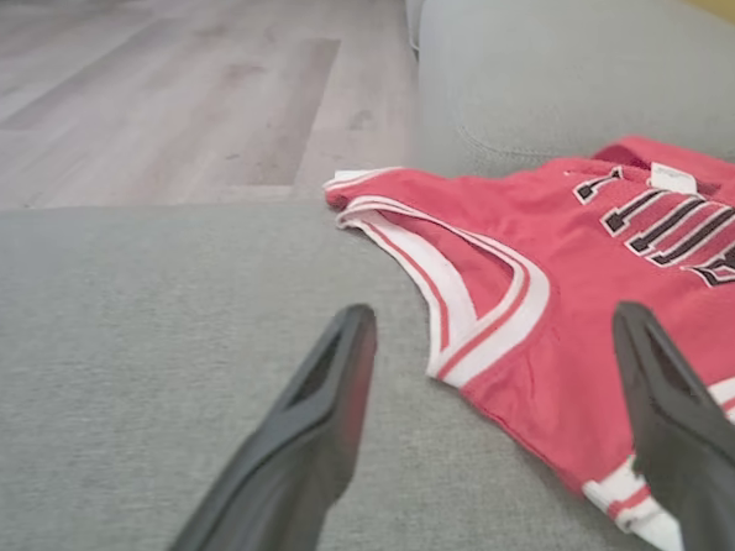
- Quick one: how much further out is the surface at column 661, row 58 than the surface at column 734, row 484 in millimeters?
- About 617 millimetres.
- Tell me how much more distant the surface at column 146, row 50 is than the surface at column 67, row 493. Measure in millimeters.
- About 1895 millimetres.
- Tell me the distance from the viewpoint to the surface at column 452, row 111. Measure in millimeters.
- About 654 millimetres.
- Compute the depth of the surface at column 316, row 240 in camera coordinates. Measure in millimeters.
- About 341 millimetres.
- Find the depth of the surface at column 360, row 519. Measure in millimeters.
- About 188 millimetres.
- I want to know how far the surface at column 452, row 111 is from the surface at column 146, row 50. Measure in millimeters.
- About 1742 millimetres.
